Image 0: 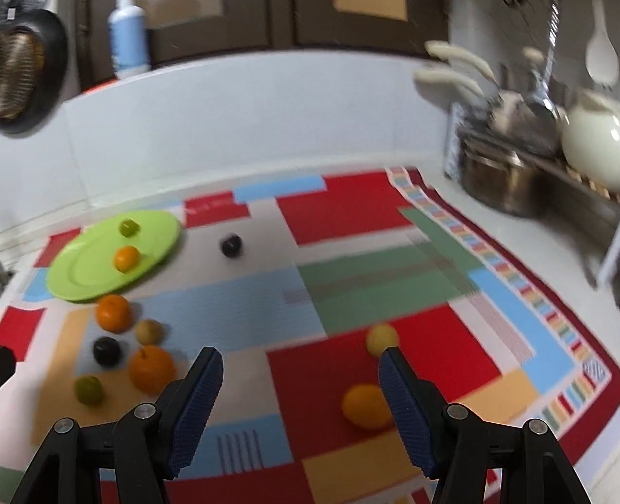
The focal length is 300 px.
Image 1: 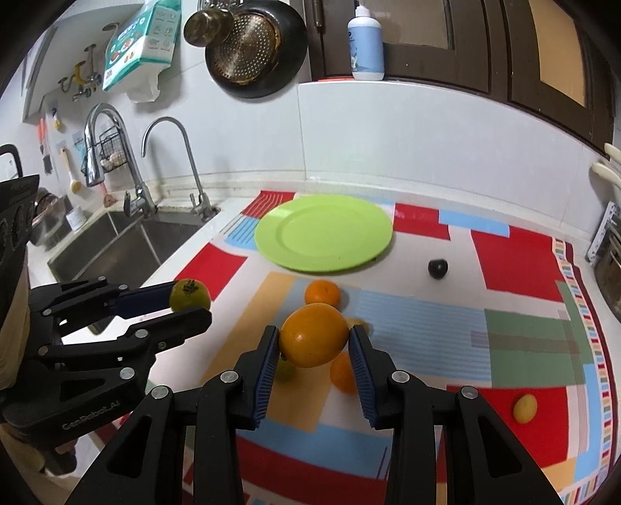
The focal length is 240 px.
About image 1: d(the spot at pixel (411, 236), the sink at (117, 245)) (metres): 0.725
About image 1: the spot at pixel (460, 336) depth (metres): 0.228
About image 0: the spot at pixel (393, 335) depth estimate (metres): 0.228
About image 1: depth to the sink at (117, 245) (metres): 0.502
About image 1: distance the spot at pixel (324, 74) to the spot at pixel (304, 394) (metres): 0.544
